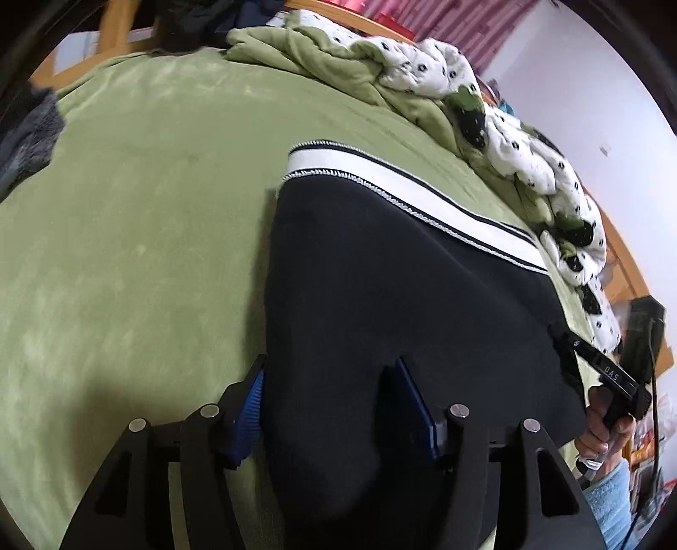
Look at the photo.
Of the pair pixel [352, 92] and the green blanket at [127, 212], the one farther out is pixel [352, 92].
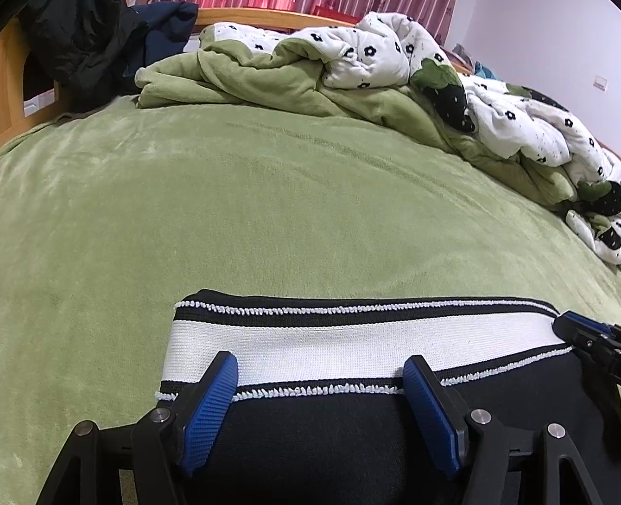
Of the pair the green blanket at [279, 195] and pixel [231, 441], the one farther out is the green blanket at [279, 195].
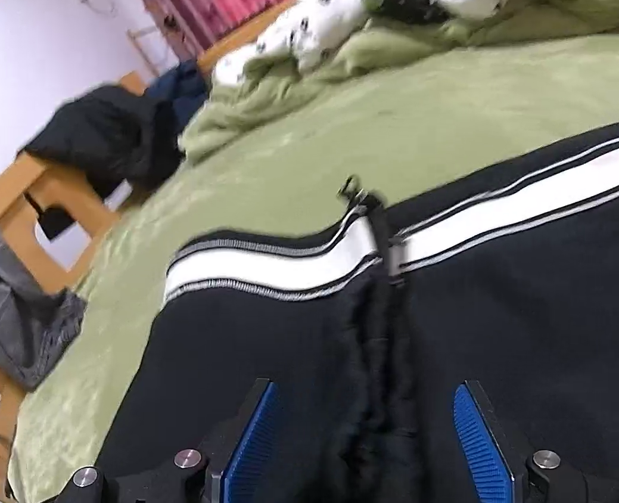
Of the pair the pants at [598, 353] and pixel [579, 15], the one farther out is pixel [579, 15].
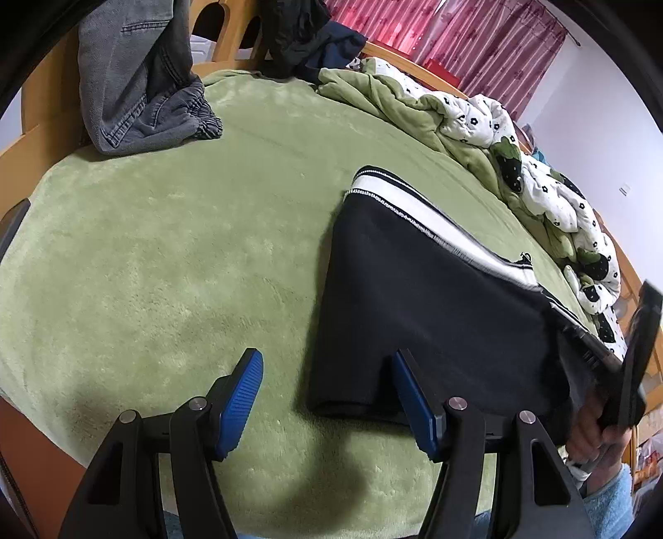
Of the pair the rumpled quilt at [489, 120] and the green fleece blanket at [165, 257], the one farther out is the rumpled quilt.
